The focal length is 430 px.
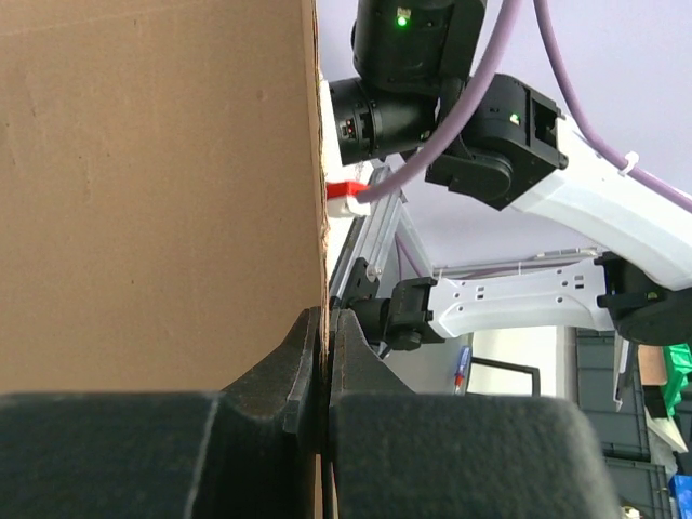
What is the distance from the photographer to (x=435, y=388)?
89.3 centimetres

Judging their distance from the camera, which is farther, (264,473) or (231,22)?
(231,22)

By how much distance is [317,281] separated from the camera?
154 millimetres

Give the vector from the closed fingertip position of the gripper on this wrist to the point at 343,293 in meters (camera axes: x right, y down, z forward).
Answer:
(-0.003, 0.024, 0.477)

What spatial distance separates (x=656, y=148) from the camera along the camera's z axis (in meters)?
0.60

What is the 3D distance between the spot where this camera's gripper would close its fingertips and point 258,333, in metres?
0.03

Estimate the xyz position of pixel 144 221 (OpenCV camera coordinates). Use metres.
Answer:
(-0.080, -0.017, 0.164)

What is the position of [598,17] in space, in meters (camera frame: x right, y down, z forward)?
(0.300, -0.298, 0.506)

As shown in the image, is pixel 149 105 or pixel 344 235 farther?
pixel 344 235

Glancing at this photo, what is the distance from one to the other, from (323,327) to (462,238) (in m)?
0.79

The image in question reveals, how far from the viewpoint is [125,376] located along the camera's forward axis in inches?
6.44

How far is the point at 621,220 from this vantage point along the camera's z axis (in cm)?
31.0

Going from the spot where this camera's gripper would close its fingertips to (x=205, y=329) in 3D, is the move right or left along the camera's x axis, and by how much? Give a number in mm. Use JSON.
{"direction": "left", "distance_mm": 48}

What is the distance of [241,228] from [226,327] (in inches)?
1.47

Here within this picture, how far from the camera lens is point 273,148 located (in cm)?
15.8

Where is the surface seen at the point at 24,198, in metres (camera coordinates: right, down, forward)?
(-0.131, -0.027, 0.168)

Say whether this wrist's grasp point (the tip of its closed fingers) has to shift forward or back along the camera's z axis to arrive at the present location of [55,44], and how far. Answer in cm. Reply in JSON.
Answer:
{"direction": "forward", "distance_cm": 2.0}

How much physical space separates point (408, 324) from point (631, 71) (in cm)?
43.4

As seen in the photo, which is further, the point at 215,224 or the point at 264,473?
the point at 215,224

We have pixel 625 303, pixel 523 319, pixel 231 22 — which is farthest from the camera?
pixel 523 319

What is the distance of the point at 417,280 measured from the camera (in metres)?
0.56

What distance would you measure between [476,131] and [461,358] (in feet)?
2.79

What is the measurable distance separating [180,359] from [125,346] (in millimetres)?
23

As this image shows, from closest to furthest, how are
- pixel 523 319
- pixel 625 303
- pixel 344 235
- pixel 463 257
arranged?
pixel 625 303 < pixel 523 319 < pixel 344 235 < pixel 463 257

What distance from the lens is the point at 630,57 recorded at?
527mm

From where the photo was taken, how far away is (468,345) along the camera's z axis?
1094 mm

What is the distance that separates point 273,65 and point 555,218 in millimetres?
248
